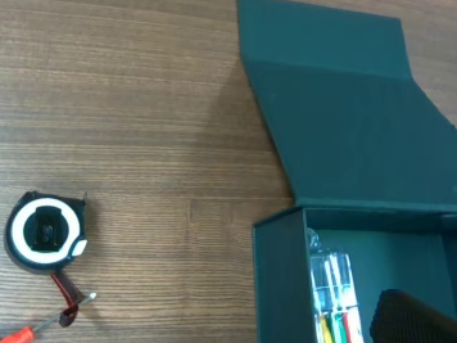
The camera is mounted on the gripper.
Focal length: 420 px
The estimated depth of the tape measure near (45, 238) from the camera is 11.2 inches.
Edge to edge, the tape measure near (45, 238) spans 2.1 inches.
